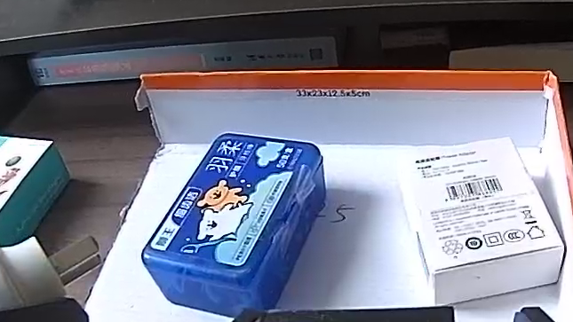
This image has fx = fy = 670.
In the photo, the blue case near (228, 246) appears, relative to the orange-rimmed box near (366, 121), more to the left.
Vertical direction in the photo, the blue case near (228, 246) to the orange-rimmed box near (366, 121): up.
